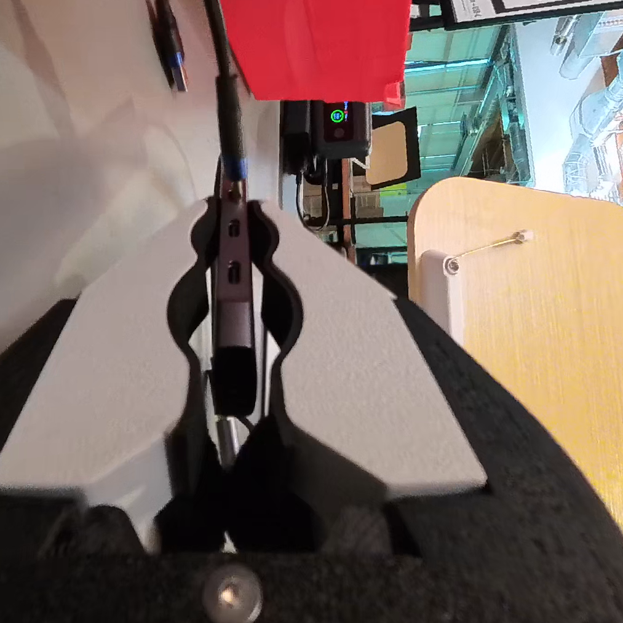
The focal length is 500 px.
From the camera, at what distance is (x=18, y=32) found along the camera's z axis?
102 millimetres

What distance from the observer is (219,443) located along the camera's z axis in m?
0.261

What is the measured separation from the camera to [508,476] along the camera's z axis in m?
0.072

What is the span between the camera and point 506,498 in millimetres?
70

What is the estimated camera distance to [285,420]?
0.074 m

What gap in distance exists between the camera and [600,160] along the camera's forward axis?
4854 millimetres

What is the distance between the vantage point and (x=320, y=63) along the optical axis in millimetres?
295

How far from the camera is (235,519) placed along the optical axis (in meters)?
0.120

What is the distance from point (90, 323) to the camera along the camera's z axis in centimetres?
8.5

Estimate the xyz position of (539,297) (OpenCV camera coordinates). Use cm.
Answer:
(16.6, -1.6, 40.7)

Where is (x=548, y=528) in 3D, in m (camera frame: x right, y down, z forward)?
(0.027, 0.025, 0.067)
